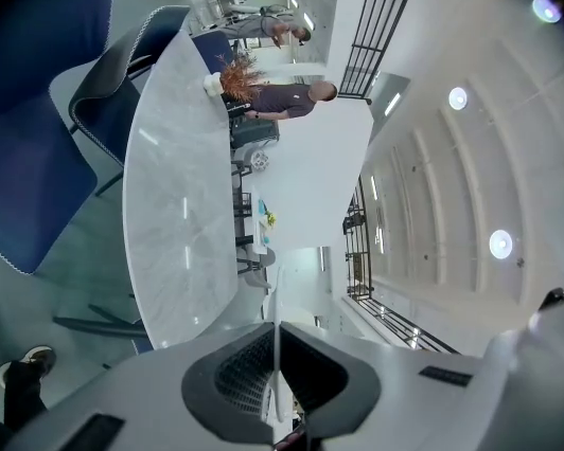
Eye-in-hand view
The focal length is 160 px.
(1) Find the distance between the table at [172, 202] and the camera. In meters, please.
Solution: Around 0.38 m
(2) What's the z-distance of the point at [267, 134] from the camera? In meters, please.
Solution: Around 3.11 m
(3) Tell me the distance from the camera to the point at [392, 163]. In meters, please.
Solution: Around 6.14 m
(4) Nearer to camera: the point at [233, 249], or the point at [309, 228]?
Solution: The point at [233, 249]
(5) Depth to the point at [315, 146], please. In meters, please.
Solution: Around 3.56 m
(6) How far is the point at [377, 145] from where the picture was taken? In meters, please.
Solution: Around 5.91 m
